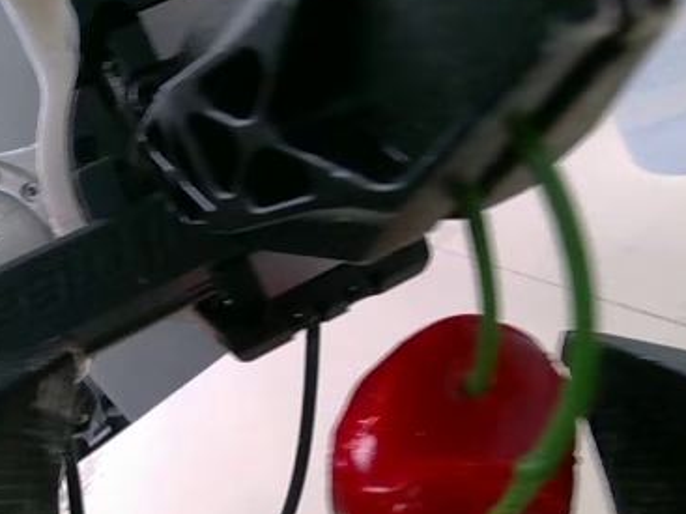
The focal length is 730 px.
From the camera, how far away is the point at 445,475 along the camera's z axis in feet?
0.250

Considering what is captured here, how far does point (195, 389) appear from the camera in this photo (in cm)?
63.0

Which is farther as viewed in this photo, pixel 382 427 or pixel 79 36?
pixel 79 36

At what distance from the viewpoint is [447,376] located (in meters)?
0.082

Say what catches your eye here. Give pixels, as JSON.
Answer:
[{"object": "thin green stem", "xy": [578, 292]}]

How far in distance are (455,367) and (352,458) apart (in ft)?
0.051

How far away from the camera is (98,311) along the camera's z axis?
0.101 m

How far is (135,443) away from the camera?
60.5cm

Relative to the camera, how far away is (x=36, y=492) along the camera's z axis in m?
0.076

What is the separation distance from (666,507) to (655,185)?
1.647ft

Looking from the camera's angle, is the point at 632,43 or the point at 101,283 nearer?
the point at 632,43

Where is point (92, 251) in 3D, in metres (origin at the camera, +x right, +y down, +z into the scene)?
(-0.036, -0.001, 0.102)

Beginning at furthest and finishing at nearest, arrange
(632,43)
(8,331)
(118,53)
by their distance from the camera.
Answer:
(118,53)
(8,331)
(632,43)

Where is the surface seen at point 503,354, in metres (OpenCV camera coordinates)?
(0.018, 0.011, 0.085)

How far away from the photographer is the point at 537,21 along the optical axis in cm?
7.1

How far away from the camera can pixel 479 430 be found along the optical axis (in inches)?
3.11
